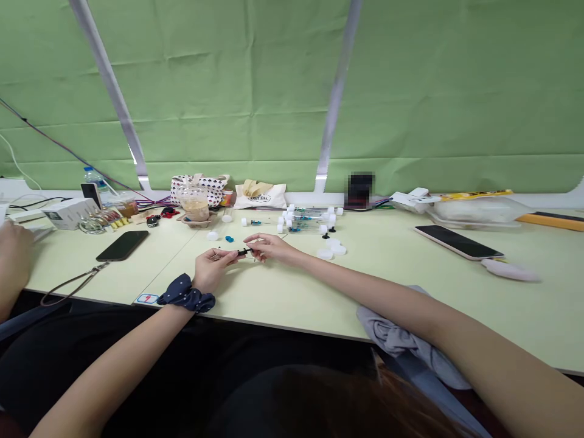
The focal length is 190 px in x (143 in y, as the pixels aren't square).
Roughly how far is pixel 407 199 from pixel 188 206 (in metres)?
0.685

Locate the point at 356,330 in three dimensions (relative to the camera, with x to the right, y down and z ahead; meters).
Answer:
(0.093, 0.225, 0.328)

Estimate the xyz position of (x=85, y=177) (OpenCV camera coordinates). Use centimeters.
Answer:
(-88.0, -24.0, 64.1)

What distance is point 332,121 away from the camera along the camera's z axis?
26.65 inches

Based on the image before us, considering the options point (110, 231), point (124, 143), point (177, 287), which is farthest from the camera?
point (124, 143)

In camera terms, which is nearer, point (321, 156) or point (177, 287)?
point (177, 287)

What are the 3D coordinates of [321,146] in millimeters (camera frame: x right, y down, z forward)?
(93, -329, 712)

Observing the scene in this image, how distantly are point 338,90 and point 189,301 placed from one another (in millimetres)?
810

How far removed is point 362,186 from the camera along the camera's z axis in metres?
0.763

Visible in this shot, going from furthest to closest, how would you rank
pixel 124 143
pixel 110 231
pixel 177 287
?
pixel 124 143
pixel 110 231
pixel 177 287

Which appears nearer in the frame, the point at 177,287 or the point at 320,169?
the point at 177,287

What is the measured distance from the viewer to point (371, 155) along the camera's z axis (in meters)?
0.724

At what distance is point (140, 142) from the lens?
65.6cm

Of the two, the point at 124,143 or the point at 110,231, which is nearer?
the point at 110,231

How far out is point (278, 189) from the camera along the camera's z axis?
751mm

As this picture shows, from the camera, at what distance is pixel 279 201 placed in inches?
29.34

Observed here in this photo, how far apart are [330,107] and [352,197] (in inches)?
15.29

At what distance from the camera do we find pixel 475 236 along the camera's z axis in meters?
0.694

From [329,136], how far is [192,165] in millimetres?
519

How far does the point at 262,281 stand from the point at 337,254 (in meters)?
0.216

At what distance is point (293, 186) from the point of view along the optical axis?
2.534ft

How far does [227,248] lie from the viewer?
0.513m

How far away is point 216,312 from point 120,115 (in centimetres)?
96.4
